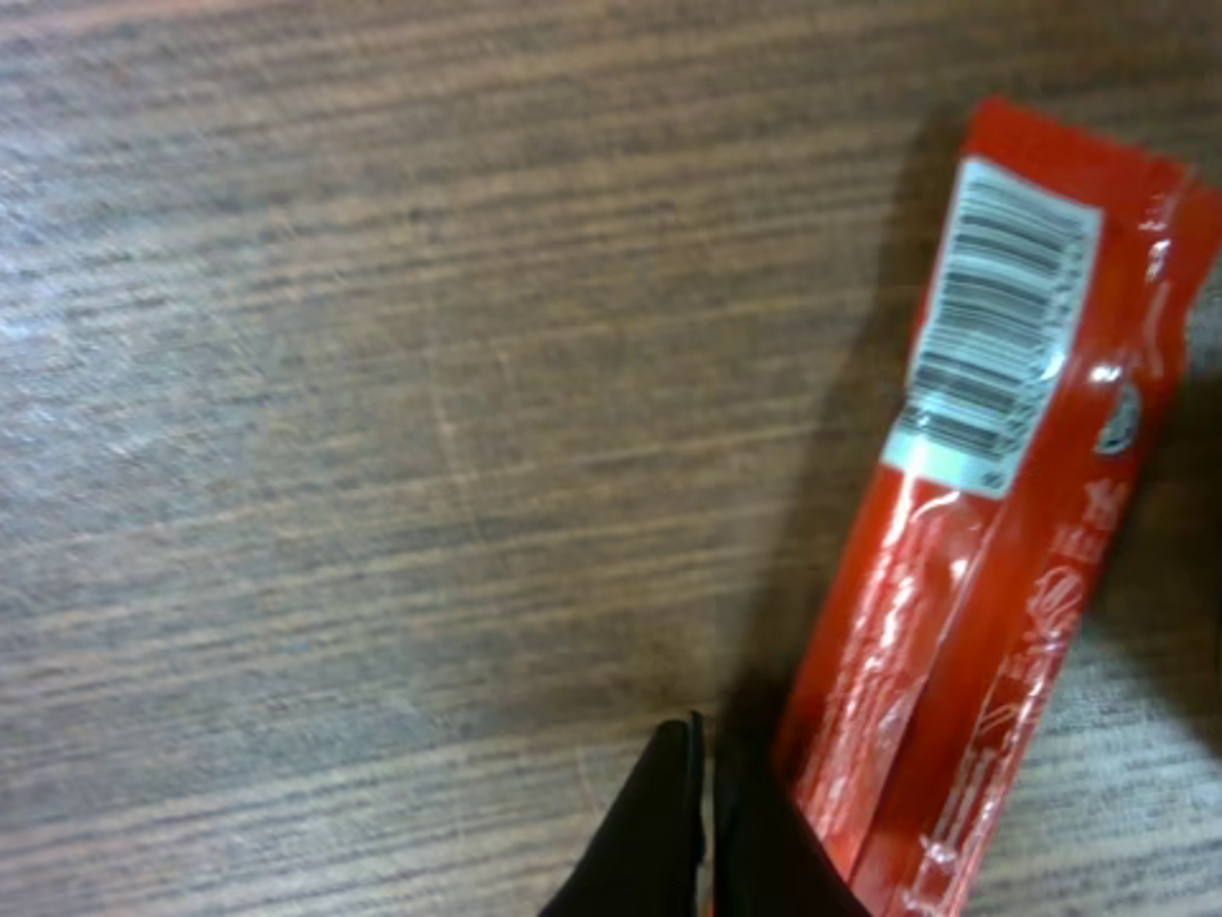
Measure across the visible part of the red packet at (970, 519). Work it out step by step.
Real size ≈ 2.9 cm
Edges: (872, 485), (1100, 564)
Size in pixels = √((1100 − 872)² + (564 − 485)²) = 241 px
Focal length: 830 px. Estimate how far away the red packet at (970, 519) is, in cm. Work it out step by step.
Depth = focal length × real size ÷ size in pixels = 830 × 2.9 ÷ 241 = 10.0 cm
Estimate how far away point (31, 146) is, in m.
0.083
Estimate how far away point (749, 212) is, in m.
0.090
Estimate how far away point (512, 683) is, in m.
0.099
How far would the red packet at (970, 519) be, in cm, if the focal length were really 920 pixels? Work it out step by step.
Depth = focal length × real size ÷ size in pixels = 920 × 2.9 ÷ 241 = 11.1 cm
